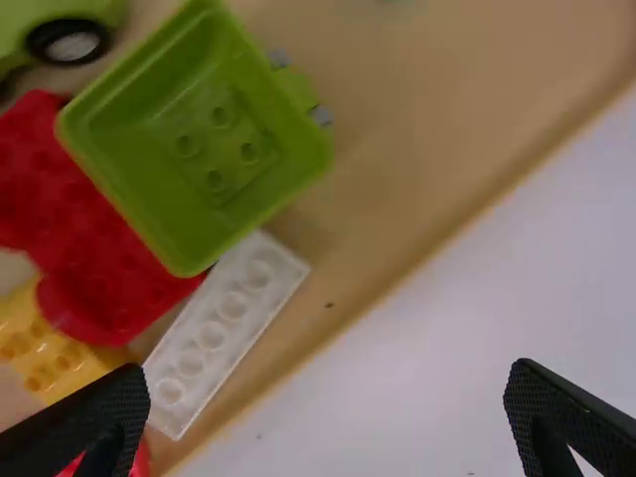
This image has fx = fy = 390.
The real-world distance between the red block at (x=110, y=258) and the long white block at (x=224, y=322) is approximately fifty millimetres.
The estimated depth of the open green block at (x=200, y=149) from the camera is one hundred forty-two millimetres.
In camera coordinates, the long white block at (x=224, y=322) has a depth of one hundred sixty-two millimetres.
